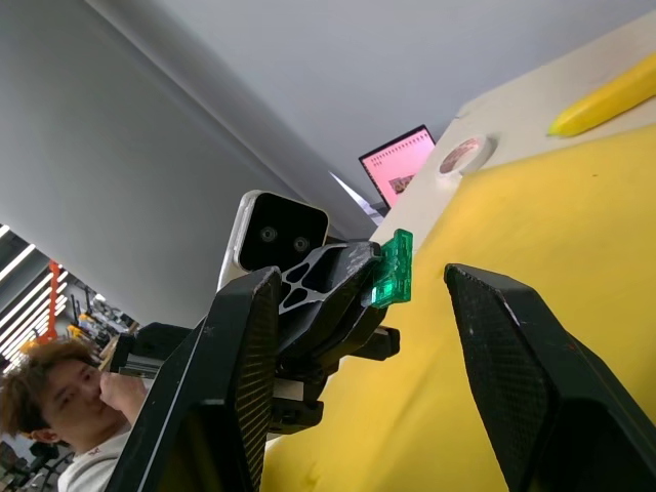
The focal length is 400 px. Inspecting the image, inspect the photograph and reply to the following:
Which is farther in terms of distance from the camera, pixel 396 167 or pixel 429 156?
pixel 396 167

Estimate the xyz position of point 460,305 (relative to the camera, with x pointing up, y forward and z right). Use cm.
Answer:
(-1.6, 10.4, 3.4)

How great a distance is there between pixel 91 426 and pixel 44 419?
0.107 m

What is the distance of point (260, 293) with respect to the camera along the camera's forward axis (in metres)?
0.082

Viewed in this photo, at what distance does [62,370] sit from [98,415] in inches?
5.23

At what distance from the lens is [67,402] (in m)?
0.882

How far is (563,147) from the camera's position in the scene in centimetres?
44.5

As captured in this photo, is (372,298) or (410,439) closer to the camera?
(372,298)

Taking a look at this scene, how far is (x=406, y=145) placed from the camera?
104.8 centimetres

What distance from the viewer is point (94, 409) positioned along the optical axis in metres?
0.900

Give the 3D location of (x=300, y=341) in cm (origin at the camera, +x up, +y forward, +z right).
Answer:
(-3.0, 12.1, -0.9)

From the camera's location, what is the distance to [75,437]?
2.923 ft

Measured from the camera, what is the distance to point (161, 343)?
14.1 centimetres

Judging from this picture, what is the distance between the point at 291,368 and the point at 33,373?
1.015 meters

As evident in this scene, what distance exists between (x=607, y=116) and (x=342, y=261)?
1.407 feet

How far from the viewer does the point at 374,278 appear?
10.5 centimetres

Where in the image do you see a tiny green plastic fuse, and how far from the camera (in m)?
(392, 271), 0.098 m

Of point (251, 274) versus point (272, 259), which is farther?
point (272, 259)
